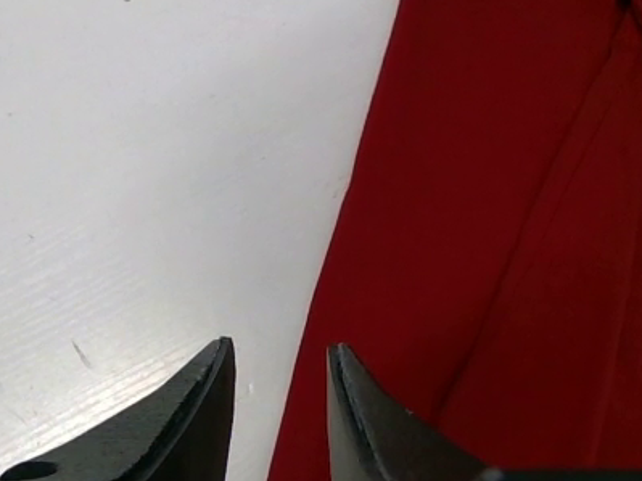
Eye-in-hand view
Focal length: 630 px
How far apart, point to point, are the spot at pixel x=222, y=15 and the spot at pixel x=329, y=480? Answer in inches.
about 10.7 in
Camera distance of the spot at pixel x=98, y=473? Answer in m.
about 0.070 m
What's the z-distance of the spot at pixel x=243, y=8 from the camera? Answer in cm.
about 38.3 cm
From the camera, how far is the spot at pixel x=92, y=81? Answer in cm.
about 36.3 cm
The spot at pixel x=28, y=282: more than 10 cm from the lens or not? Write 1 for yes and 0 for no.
1
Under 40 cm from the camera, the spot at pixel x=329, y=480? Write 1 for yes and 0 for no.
1
